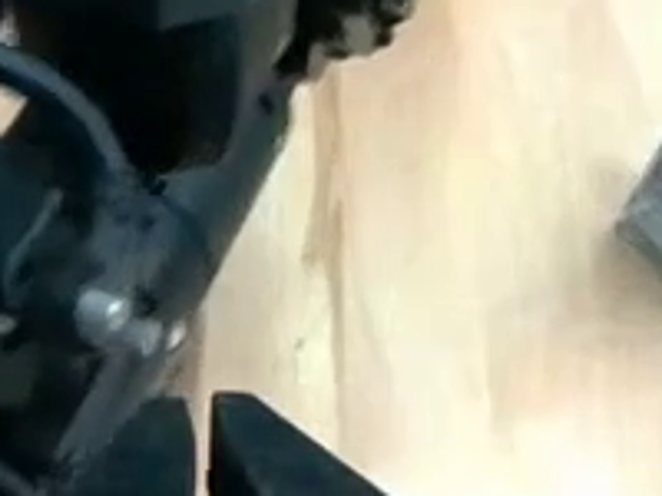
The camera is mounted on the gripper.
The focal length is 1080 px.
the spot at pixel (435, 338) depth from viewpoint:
37.7 cm.
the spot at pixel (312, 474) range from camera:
8.5 cm.
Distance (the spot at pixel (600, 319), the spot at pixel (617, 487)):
6.0 cm.
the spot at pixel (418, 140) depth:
42.3 cm.
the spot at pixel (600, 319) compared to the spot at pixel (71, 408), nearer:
The spot at pixel (71, 408).
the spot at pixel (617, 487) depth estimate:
35.5 cm.
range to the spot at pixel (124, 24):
17.2 cm.
